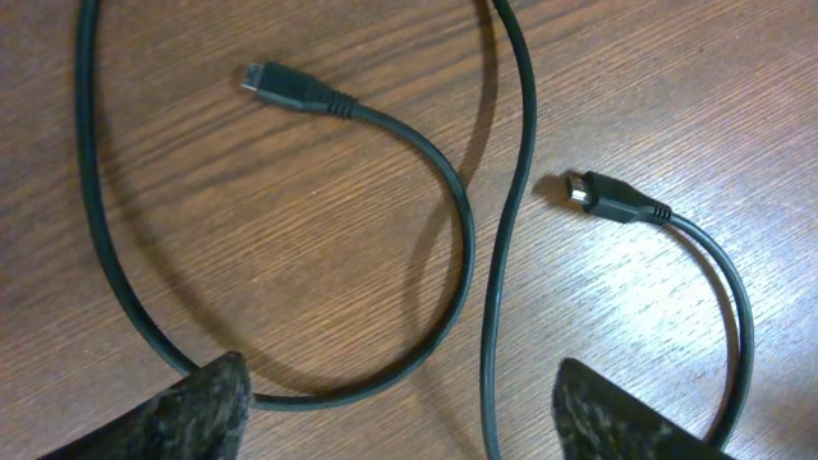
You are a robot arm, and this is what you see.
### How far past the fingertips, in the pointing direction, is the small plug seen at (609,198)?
9.8cm

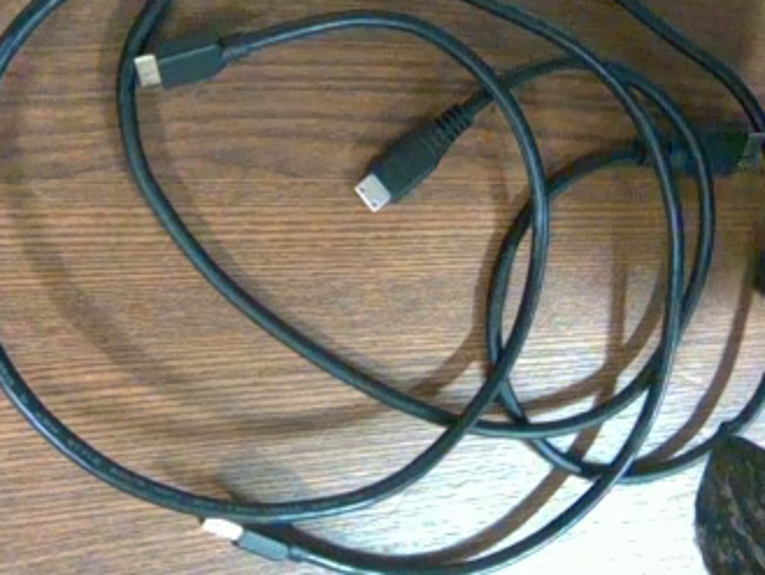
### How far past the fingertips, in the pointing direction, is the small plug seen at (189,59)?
15.0cm

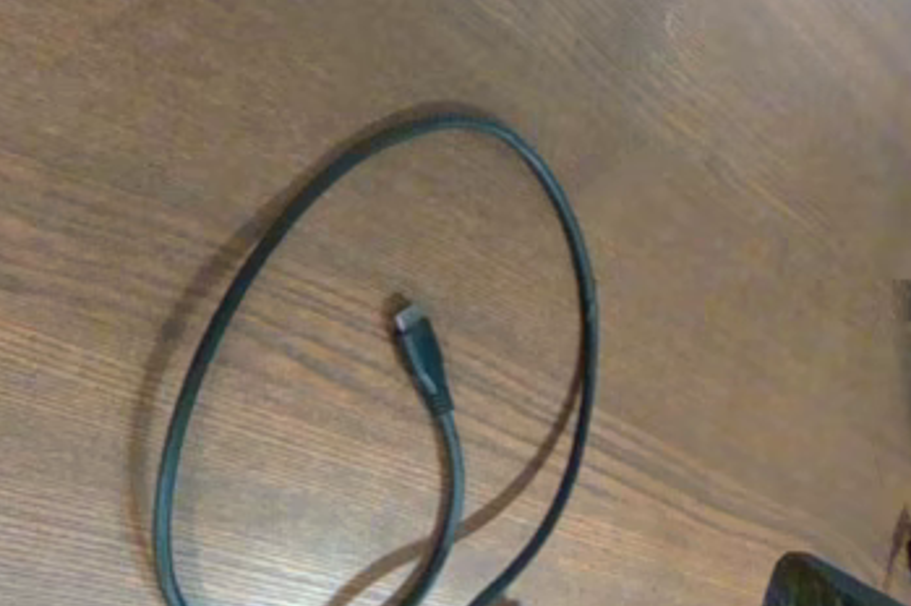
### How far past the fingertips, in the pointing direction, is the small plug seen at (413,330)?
21.2cm

